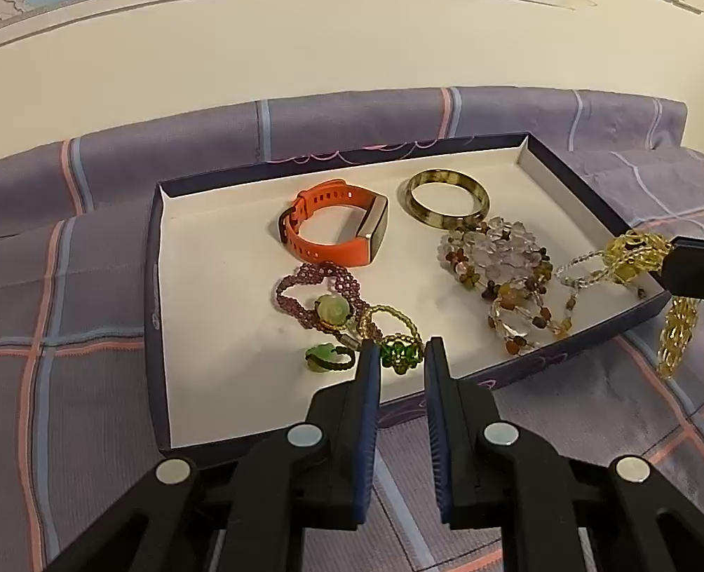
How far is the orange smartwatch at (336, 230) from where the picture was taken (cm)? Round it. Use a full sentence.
In this image, the depth of the orange smartwatch at (336, 230) is roughly 28 centimetres.

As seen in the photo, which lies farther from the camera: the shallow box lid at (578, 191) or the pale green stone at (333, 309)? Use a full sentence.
In terms of distance to the camera, between the shallow box lid at (578, 191) and the pale green stone at (333, 309) the larger belongs to the shallow box lid.

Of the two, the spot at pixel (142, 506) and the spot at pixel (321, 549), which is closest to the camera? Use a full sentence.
Between the spot at pixel (321, 549) and the spot at pixel (142, 506), the nearer to the camera turns out to be the spot at pixel (142, 506).

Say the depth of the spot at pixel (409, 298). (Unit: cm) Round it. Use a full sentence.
The camera is separated from the spot at pixel (409, 298) by 24 centimetres.

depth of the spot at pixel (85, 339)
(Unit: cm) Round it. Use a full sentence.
The depth at the spot at pixel (85, 339) is 21 centimetres.

